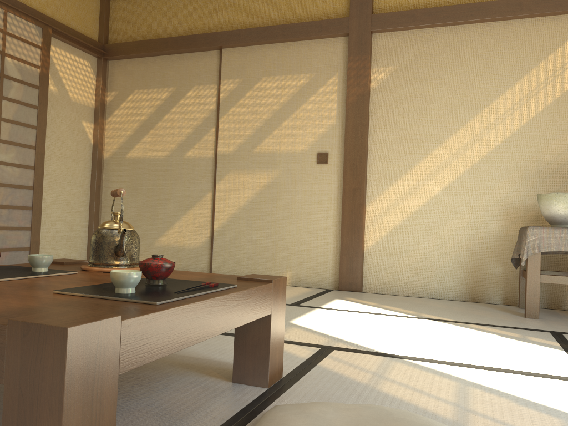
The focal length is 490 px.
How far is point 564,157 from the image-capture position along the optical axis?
146 inches

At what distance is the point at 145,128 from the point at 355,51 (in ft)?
7.47

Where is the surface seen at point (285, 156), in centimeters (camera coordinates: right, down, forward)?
(1, -52, 450)

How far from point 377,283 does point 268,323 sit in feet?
8.88

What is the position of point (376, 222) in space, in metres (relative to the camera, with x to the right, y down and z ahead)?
(0.78, 0.08, 4.18)

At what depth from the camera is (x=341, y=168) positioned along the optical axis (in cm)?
431

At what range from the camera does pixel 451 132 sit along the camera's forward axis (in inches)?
157

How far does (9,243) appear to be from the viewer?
4174mm

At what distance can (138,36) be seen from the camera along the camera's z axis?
5131mm

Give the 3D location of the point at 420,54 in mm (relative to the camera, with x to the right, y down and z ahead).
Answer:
(1136, -1326, 4105)

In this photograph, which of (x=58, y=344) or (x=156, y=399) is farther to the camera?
(x=156, y=399)

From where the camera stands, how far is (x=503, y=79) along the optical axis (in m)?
3.87

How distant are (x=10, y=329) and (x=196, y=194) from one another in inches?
160

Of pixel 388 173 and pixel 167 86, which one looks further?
pixel 167 86

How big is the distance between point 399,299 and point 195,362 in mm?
2269

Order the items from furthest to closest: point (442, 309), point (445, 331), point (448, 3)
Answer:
point (448, 3) > point (442, 309) > point (445, 331)

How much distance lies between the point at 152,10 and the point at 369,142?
2.70 m

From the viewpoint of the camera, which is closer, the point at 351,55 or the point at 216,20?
the point at 351,55

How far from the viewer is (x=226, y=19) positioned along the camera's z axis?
477cm

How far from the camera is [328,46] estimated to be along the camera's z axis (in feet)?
14.4

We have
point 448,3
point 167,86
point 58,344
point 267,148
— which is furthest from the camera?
point 167,86

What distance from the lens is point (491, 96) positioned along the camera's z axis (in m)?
3.90

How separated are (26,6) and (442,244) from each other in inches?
162
